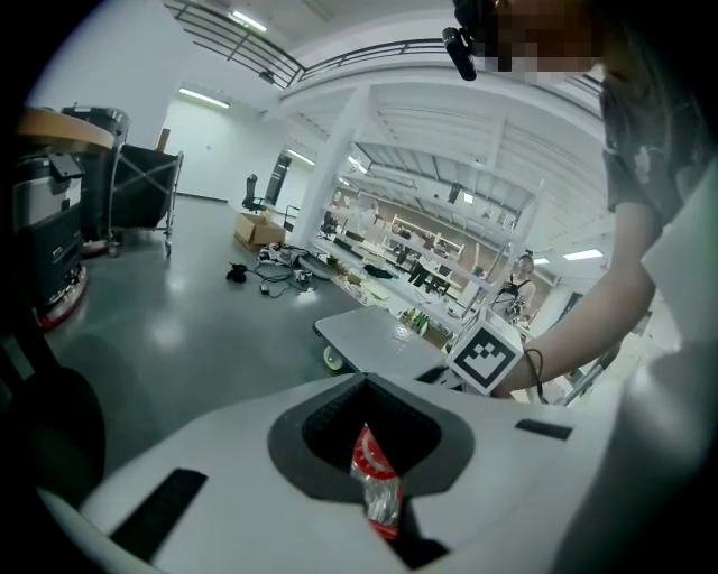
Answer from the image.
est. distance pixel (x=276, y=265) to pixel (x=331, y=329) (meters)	1.15
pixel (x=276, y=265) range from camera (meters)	1.60
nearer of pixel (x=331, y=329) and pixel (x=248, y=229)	pixel (x=331, y=329)
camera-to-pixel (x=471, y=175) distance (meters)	1.22
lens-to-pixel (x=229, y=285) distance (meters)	1.02
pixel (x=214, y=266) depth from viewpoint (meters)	1.11
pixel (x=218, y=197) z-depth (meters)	3.39
